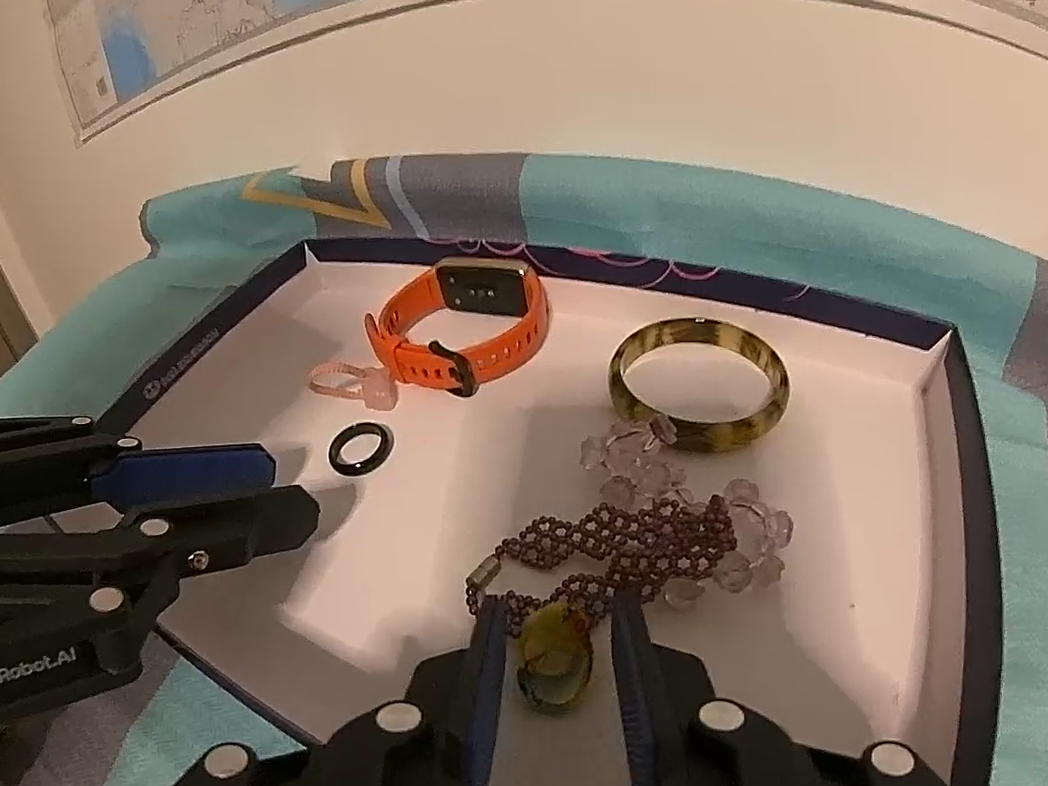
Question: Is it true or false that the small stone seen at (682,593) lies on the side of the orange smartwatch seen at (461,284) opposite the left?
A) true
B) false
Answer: A

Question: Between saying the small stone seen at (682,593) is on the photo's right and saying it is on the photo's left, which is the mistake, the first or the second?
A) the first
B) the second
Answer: B

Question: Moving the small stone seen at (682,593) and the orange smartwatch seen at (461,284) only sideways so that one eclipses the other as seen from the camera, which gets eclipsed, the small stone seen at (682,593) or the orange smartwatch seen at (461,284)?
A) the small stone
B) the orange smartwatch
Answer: B

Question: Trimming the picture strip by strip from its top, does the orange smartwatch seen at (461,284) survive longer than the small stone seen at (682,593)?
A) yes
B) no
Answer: B

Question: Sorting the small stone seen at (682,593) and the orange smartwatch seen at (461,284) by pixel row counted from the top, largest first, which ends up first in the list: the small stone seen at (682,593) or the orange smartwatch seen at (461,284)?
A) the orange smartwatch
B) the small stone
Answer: B

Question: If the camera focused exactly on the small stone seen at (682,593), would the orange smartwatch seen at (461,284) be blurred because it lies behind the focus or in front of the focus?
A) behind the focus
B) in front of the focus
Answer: A

